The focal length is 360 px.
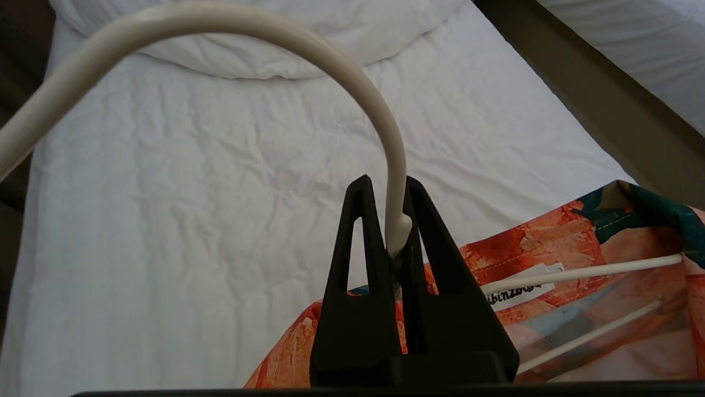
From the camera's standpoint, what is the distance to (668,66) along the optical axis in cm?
115.9

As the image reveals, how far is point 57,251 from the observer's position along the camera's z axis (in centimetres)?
63.2

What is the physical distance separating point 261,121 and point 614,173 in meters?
0.75

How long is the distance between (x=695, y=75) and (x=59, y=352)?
1.73m

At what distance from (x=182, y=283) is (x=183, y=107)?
435mm

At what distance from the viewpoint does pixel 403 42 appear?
0.91m

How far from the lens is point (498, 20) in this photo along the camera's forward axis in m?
1.94

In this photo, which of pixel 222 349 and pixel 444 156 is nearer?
pixel 222 349

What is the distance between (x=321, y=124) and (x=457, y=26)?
50.4 cm

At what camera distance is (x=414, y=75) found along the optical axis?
0.88 m

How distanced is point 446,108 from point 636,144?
1126 mm

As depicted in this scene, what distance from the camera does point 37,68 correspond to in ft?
5.20

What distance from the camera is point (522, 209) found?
0.67m

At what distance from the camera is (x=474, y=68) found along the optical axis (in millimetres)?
893

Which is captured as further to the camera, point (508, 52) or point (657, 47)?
point (657, 47)

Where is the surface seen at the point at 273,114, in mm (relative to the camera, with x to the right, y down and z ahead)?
(-181, -208, 819)

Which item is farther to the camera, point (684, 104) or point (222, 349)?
point (684, 104)

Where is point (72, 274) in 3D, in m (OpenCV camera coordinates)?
(-0.481, 0.119, 0.610)

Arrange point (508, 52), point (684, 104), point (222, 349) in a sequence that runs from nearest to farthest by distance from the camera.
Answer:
1. point (222, 349)
2. point (508, 52)
3. point (684, 104)

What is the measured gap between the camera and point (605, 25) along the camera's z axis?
130.6 cm

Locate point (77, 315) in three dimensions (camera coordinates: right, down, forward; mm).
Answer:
(-444, 177, 573)

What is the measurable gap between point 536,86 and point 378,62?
0.39 m

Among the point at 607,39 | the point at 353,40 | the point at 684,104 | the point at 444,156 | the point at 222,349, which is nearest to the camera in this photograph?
the point at 222,349
